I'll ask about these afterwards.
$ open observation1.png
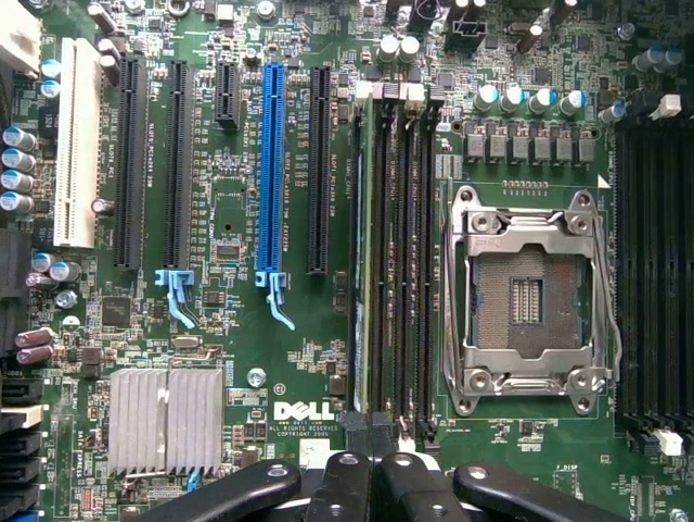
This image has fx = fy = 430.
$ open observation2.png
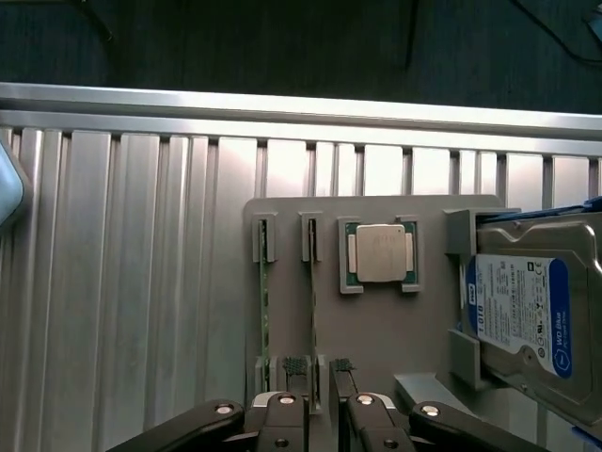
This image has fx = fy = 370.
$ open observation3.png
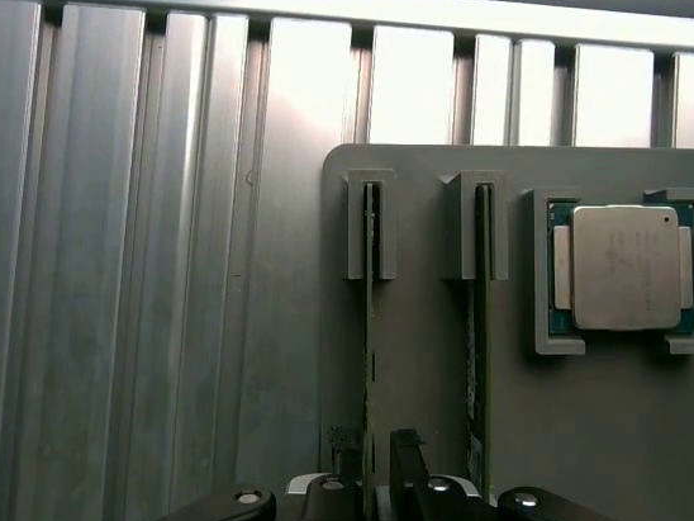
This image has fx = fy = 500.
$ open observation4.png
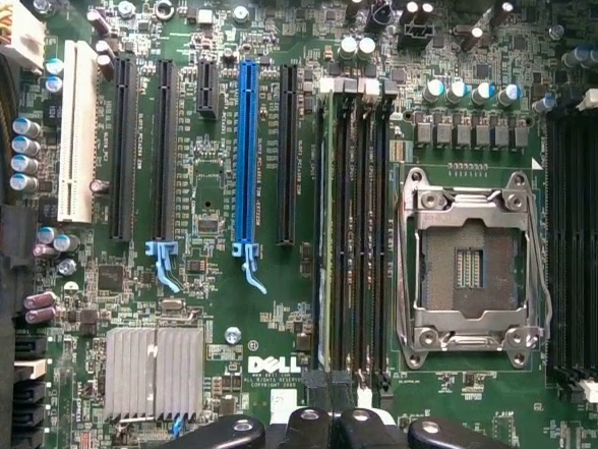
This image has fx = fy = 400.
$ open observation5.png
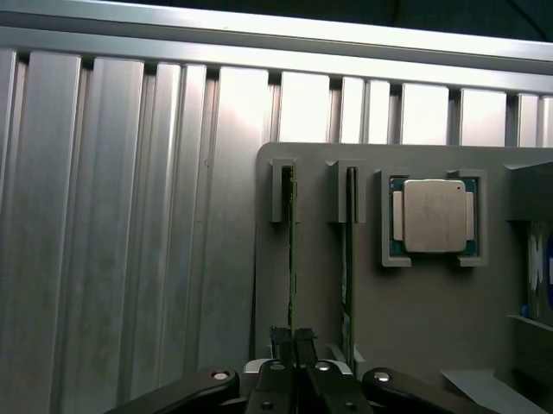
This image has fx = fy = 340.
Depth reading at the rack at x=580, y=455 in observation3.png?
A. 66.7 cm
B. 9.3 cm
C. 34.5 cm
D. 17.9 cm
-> D. 17.9 cm
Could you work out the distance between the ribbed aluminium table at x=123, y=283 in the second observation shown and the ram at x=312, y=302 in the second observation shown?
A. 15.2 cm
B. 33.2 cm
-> A. 15.2 cm
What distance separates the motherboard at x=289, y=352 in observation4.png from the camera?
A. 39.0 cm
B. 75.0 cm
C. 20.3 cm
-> C. 20.3 cm
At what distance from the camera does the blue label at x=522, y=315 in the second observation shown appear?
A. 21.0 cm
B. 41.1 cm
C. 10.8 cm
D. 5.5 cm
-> A. 21.0 cm
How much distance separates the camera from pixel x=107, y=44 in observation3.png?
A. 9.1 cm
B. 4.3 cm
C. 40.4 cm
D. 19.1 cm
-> D. 19.1 cm
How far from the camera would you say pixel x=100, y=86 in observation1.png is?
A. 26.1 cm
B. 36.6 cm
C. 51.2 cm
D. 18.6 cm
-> D. 18.6 cm
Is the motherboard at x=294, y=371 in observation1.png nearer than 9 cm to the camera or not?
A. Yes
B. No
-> B. No
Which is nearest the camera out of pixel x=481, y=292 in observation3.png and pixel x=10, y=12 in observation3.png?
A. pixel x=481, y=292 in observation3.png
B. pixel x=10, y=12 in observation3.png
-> A. pixel x=481, y=292 in observation3.png
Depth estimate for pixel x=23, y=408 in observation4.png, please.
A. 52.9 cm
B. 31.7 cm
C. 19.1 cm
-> C. 19.1 cm
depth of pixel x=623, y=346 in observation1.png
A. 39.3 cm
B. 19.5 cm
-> B. 19.5 cm
